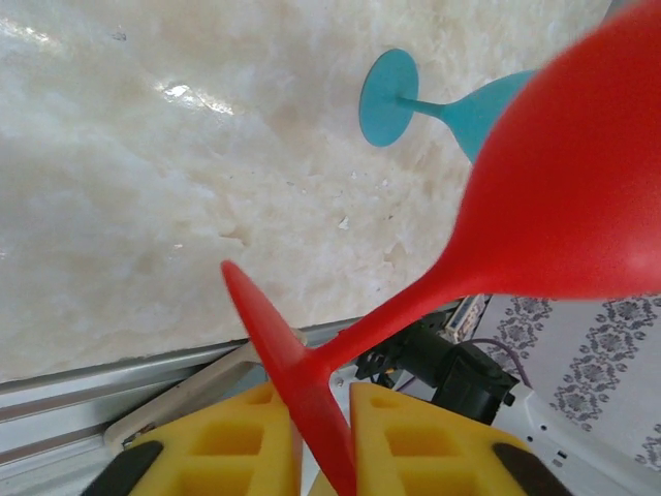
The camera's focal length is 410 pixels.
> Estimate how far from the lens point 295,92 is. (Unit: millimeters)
259 mm.
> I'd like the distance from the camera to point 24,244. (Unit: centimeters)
18.3 cm.
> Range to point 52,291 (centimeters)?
20.0 cm.
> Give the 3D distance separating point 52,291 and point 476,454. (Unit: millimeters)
211 mm.
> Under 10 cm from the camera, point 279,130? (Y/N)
N.
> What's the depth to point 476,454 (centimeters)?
6.1 cm.
